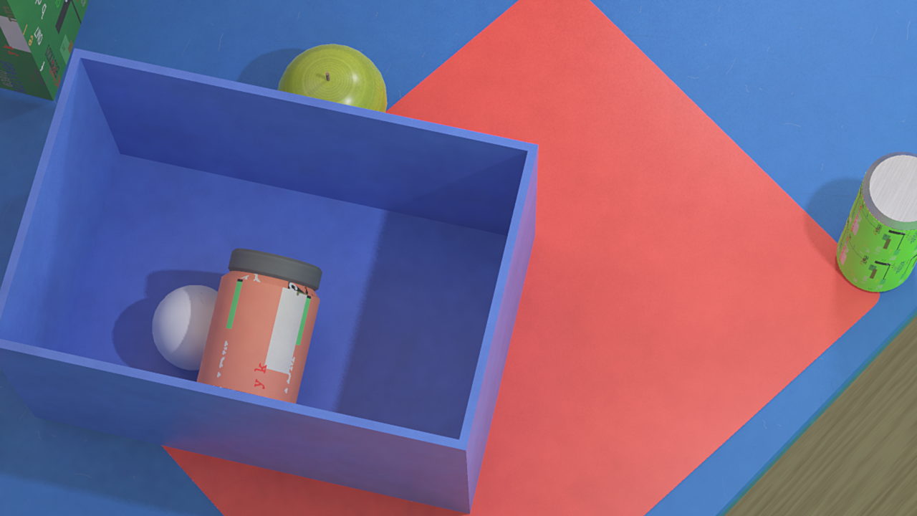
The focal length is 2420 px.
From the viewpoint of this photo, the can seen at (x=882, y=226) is 1.52 m away.
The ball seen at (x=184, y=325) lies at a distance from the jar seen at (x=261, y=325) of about 0.07 m.
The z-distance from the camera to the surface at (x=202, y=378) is 1.55 m.
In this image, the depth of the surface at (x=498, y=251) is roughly 1.65 m.
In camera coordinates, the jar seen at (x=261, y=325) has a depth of 1.54 m.
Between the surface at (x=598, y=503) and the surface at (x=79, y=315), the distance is 0.37 m.
